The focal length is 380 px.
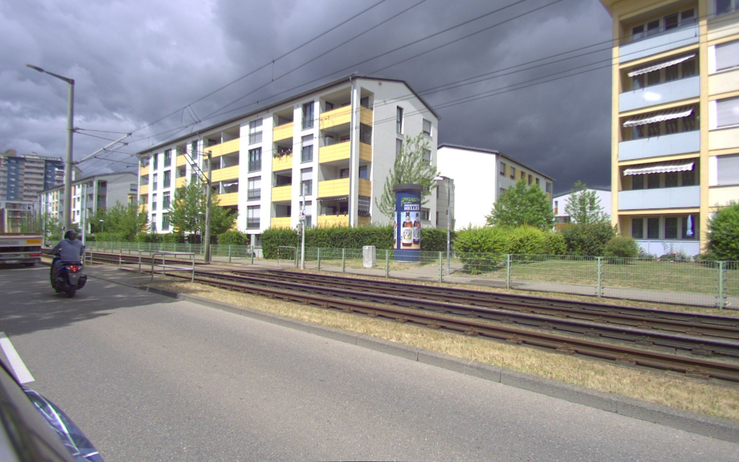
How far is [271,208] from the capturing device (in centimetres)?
3551

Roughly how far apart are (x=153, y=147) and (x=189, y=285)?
49788 mm

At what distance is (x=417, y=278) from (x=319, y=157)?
62.4ft

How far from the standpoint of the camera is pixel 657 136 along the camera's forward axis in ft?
64.4

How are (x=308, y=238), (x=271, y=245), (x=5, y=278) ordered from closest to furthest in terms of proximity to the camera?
(x=5, y=278) < (x=308, y=238) < (x=271, y=245)

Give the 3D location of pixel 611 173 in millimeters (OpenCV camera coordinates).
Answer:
(13600, -2999, 21070)

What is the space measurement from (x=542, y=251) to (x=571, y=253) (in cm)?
404

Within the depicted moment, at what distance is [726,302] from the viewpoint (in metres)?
8.82

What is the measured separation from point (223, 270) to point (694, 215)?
2328cm

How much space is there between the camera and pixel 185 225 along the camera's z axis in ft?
125

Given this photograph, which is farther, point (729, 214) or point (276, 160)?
point (276, 160)

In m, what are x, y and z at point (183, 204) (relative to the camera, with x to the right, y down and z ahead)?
(-18.67, -2.53, 39.68)

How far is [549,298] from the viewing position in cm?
1010

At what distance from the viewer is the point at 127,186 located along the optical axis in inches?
3120

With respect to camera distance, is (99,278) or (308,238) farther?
(308,238)

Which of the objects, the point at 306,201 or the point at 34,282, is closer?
the point at 34,282

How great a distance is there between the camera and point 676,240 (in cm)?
1889

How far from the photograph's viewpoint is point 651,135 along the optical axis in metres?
20.6

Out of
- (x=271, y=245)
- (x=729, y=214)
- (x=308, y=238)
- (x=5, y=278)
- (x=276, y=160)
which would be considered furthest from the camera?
(x=276, y=160)

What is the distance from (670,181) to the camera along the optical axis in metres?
20.3

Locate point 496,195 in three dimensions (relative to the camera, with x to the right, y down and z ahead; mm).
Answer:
(13770, -3414, 39931)

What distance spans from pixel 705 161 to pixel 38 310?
25.3 m

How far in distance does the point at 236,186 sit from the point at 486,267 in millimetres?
33828
